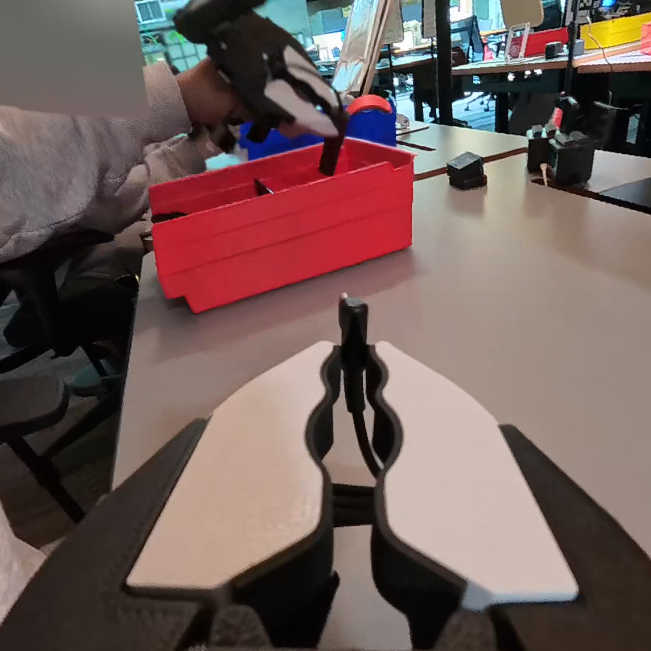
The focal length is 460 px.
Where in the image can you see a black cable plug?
(352, 323)

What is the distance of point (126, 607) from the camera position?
0.060 meters

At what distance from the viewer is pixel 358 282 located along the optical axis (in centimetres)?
50.5

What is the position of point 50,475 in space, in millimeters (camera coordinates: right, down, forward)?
(-597, 336, 1026)

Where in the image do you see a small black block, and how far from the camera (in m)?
(466, 170), 0.716 m

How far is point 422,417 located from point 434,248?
0.481 meters

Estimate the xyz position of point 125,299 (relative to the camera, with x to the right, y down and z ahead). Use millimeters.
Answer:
(-461, -55, 1128)

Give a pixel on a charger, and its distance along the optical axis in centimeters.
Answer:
(561, 158), 63.5 centimeters

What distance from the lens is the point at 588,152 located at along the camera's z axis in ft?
2.043

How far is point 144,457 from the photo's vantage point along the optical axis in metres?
0.321

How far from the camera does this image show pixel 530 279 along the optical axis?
0.433m

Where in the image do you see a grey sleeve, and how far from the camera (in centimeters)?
(4, 181), 47.8 centimeters

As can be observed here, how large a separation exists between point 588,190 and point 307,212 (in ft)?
1.309

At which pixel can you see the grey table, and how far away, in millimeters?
(608, 359), 311 millimeters

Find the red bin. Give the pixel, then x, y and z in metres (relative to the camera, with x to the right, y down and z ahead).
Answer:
(282,229), at (-0.040, -0.096, 0.488)

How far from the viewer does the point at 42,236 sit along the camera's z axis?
52.9cm

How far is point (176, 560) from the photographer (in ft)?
0.218

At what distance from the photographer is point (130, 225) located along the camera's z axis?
108.0 centimetres

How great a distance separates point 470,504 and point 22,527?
1.579 meters

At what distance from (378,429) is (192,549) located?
49mm
